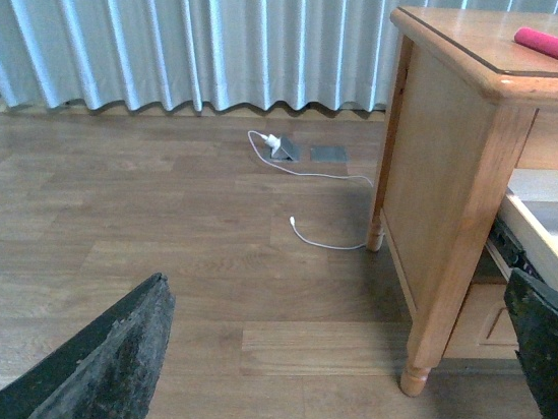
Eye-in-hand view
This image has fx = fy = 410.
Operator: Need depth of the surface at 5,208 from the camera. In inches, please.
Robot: 42.5 inches
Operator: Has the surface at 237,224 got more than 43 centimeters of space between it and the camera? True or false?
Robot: True
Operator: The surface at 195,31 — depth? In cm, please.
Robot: 144.3 centimeters
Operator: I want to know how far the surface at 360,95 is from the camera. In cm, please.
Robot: 162.3 centimeters
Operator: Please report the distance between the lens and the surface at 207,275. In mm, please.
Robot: 883 millimeters
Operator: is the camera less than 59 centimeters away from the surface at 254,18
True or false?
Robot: False
